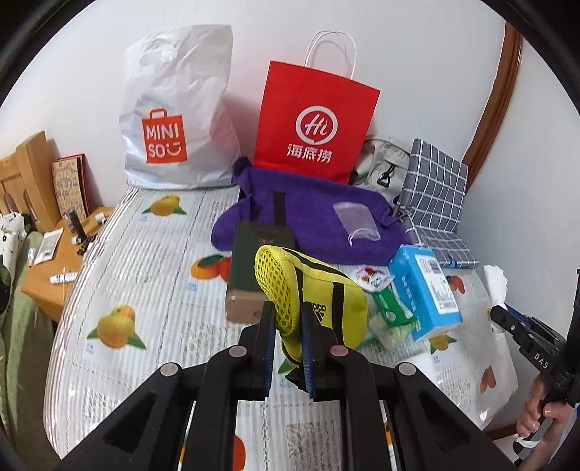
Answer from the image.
The range from the camera to the surface at (317, 302) is 15.1cm.
How much farther the surface at (345, 118) is than the surface at (136, 309) from the camera: 14.6cm.
From the viewpoint of this photo, the surface at (351, 196) is 49.8cm away.
In this image, the depth of the surface at (188, 198) is roughly 39.4cm.
The surface at (171, 330) sits 23.3cm from the camera.
